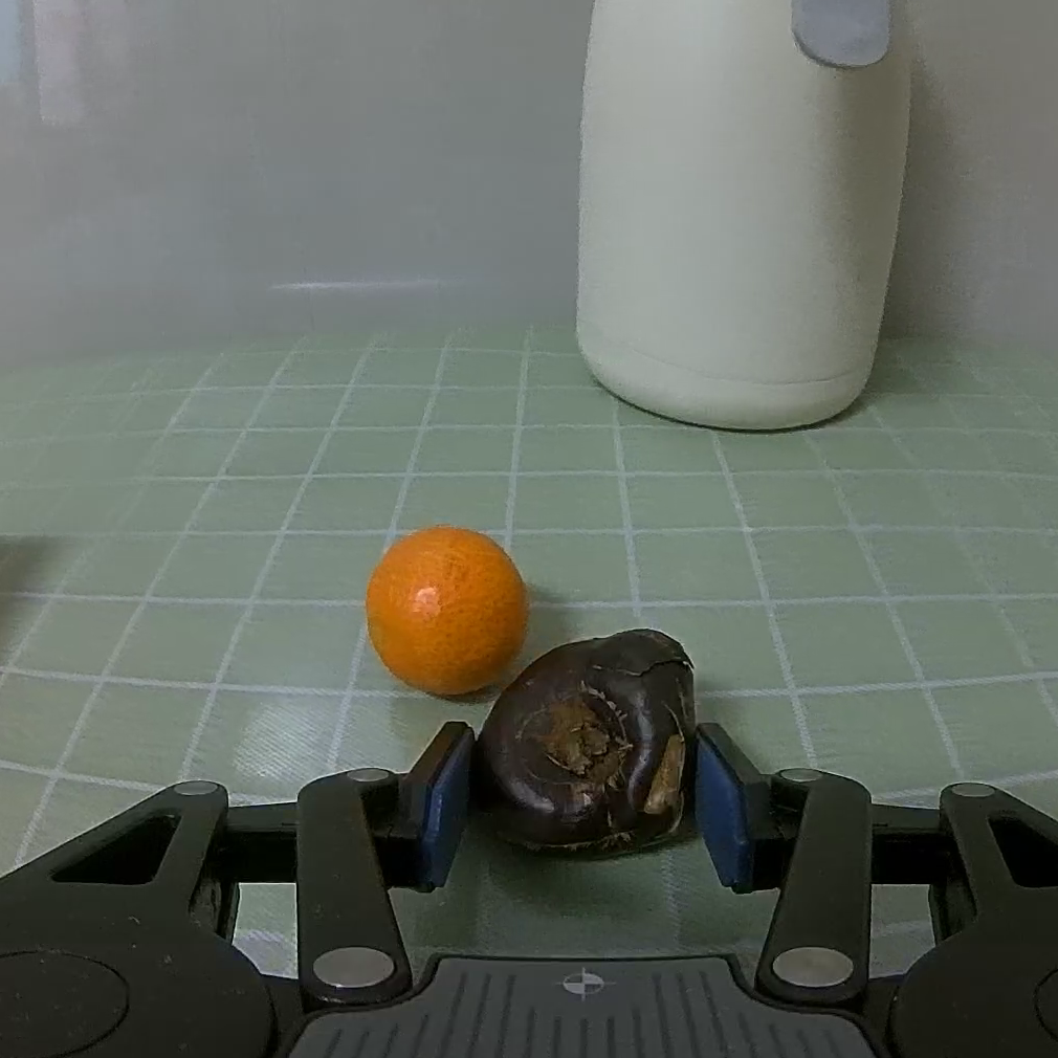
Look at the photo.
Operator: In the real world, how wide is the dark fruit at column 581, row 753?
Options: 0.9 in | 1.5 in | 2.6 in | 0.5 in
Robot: 1.5 in
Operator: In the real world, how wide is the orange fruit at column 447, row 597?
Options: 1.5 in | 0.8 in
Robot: 1.5 in
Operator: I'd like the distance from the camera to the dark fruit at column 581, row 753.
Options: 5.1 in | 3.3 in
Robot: 5.1 in
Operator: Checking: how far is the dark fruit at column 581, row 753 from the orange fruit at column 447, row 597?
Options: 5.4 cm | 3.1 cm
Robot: 5.4 cm
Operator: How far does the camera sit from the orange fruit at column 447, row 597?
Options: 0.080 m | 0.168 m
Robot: 0.168 m
